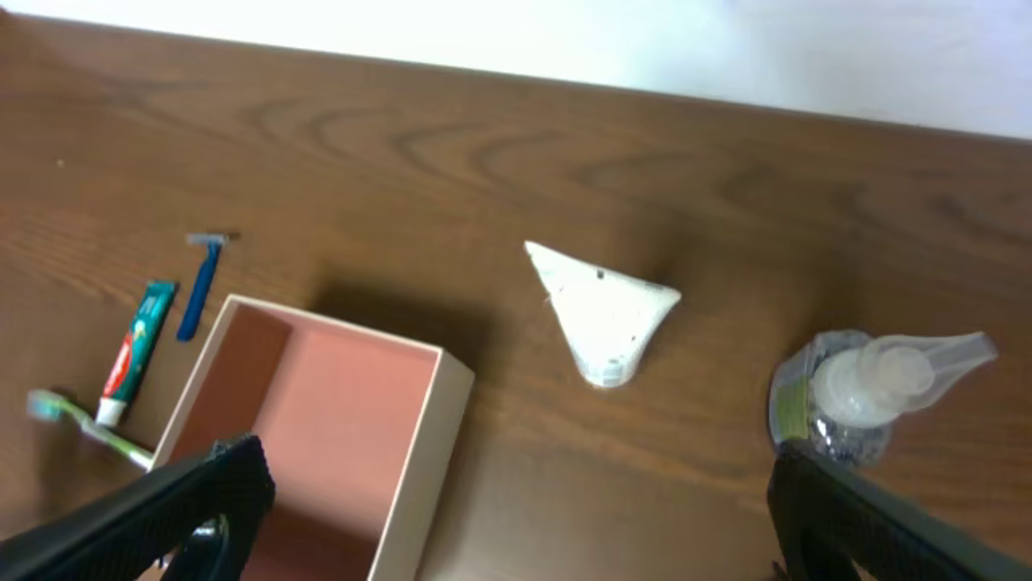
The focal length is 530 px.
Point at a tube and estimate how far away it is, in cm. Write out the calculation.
Position in the image: (141, 338)
Endpoints: (106, 425), (163, 281)
Size in the image = √((163 − 106)² + (425 − 281)²) = 155 px
True size ≈ 14.7 cm
Distance from the camera = focal length × true size / size in the image = 530 × 14.7 / 155 = 50.3 cm
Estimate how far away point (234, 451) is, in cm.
8.6
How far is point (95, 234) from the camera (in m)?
0.590
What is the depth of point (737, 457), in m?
0.392
